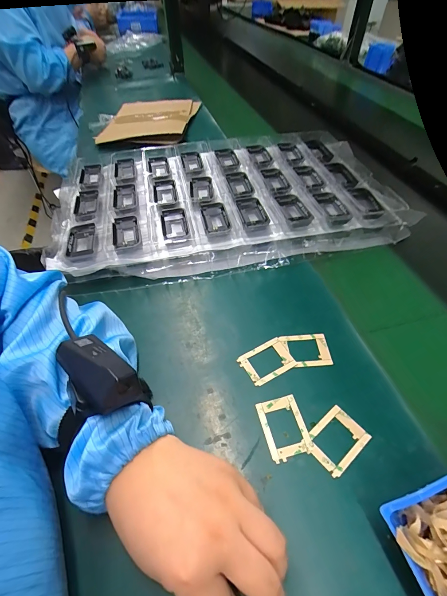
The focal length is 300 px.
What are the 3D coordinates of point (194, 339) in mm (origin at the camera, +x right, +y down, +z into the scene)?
(-34, 48, 349)

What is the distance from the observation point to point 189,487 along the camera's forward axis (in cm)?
19.9

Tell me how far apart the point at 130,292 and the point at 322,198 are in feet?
1.07

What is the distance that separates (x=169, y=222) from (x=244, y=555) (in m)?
0.38

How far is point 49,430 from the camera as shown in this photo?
23.4cm

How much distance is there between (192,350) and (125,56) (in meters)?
1.05

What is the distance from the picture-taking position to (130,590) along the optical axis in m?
0.21

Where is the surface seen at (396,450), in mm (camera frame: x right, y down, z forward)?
(155, 137, 265)

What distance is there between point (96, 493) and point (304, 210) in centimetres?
40.9

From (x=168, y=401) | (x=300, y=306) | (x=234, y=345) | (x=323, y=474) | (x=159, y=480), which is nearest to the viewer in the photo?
(x=159, y=480)

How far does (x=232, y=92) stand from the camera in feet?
3.50

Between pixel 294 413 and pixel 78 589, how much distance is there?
0.22 m

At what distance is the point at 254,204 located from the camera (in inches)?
17.54

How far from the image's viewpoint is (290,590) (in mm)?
212

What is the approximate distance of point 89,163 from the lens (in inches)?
21.41

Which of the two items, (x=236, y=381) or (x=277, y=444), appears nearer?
(x=277, y=444)

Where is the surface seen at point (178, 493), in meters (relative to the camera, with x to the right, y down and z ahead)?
(-0.030, 0.130, 0.196)

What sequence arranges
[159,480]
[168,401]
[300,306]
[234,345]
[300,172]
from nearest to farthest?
[159,480] < [168,401] < [234,345] < [300,306] < [300,172]

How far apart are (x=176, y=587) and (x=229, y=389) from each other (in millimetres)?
160

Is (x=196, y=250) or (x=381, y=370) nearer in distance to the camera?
(x=381, y=370)

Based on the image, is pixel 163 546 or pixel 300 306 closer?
pixel 163 546

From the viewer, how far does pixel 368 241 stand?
0.46 m

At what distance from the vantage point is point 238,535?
182mm
